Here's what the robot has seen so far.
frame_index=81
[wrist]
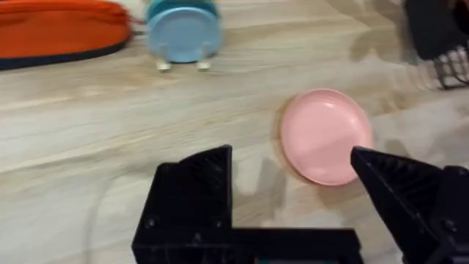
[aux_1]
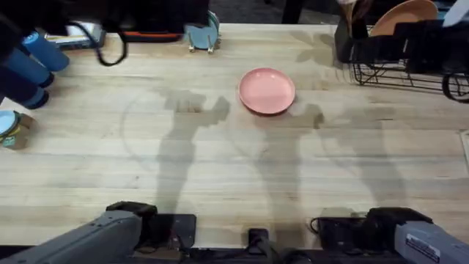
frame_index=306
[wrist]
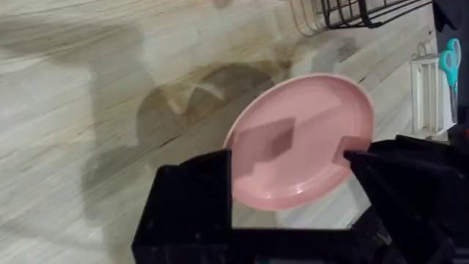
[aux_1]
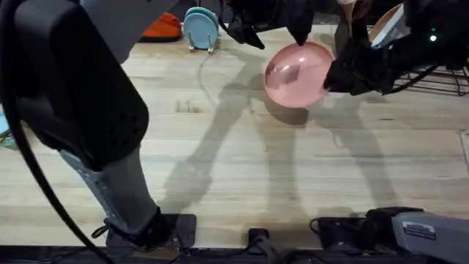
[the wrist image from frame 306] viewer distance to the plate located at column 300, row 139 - 29.7 centimetres
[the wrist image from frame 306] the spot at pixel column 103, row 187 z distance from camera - 30.6 centimetres
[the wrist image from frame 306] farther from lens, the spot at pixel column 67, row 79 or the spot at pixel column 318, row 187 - the spot at pixel column 318, row 187
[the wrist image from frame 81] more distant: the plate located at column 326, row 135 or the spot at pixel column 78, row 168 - the plate located at column 326, row 135
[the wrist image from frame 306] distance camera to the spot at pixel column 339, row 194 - 54.6 centimetres
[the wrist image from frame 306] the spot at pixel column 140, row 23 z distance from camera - 30.8 centimetres
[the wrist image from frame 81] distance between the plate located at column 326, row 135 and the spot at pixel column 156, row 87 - 31.9 centimetres
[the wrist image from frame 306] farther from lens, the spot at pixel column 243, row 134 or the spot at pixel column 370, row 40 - the spot at pixel column 370, row 40
